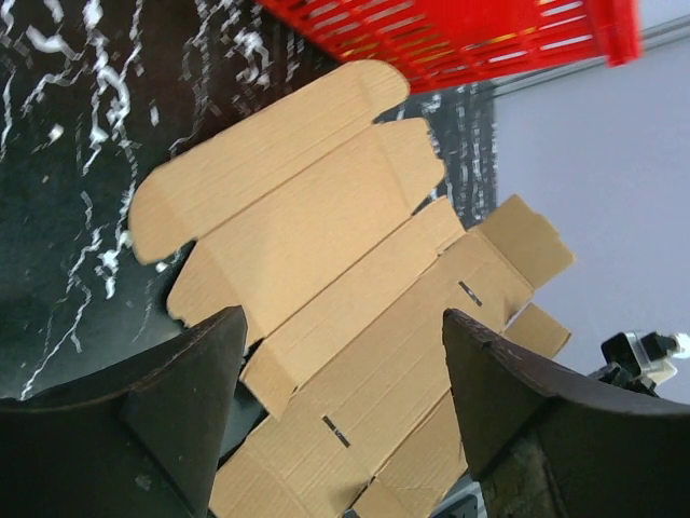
How far are the spot at (180,259) and the spot at (198,108) from each other?
a: 16.5 centimeters b: 10.7 centimeters
b
If I'm looking through this camera, how far away is the spot at (180,259)?
a: 27.1 centimeters b: 15.2 centimeters
a
What is the depth value of the spot at (198,108)?
a: 29.0 centimeters b: 15.3 centimeters
a
